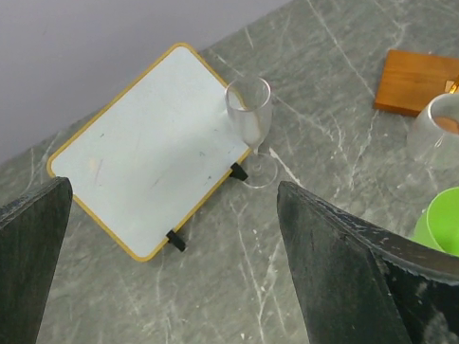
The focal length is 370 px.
> What's the fingertip-to-target distance if the target is the green bowl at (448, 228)? Answer in m. Round it. Just the number.
0.42
